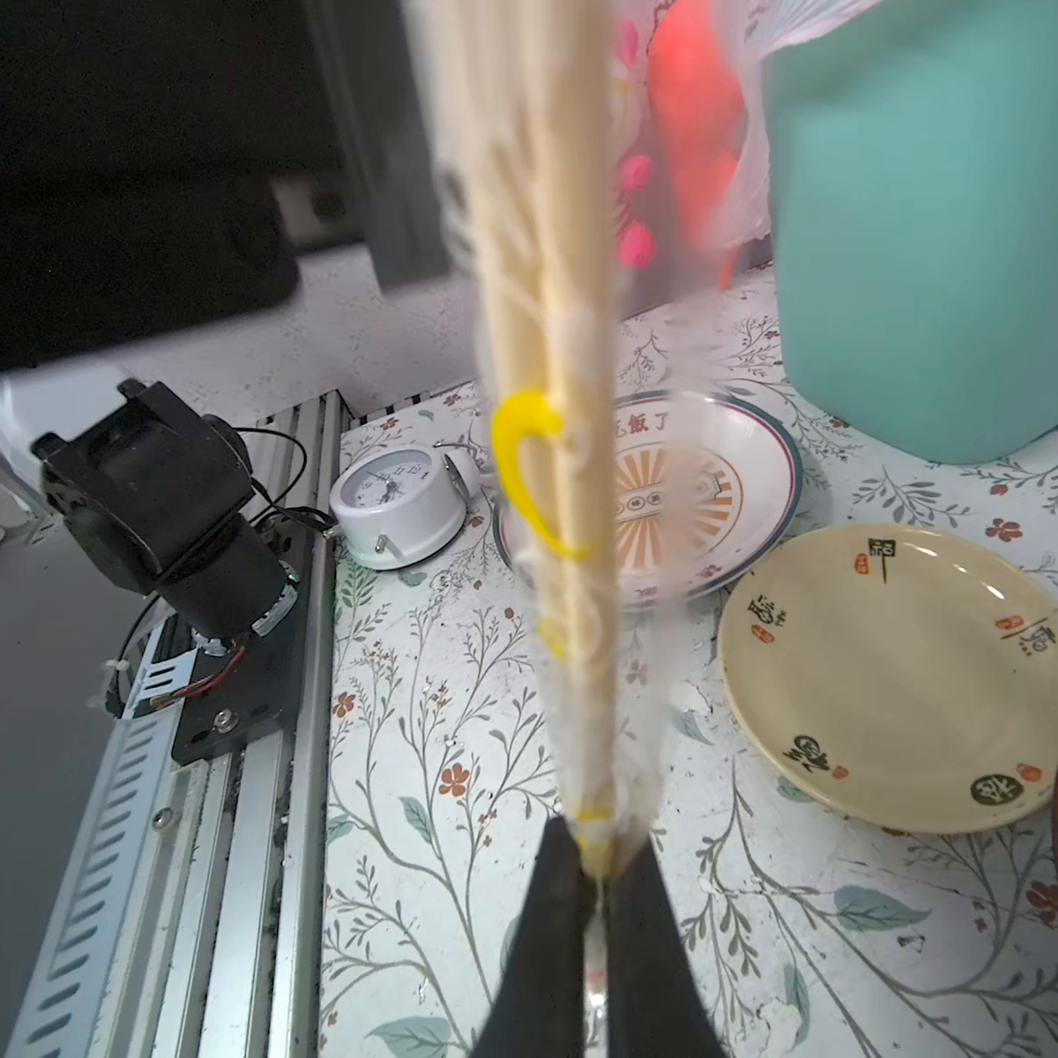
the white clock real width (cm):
10
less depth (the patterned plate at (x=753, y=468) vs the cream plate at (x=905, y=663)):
cream plate
